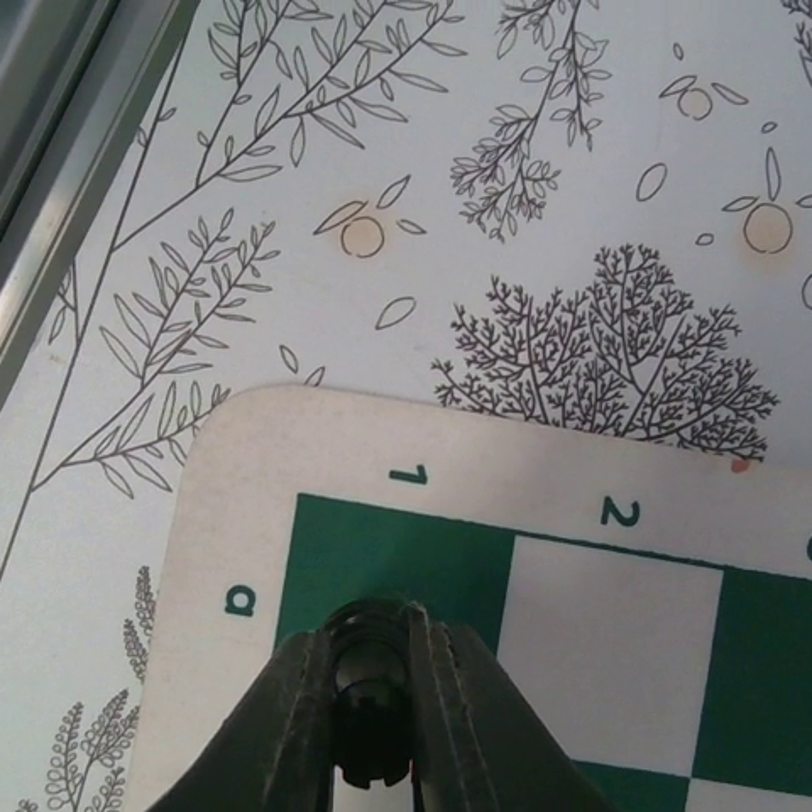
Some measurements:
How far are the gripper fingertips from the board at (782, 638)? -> 7.7 cm
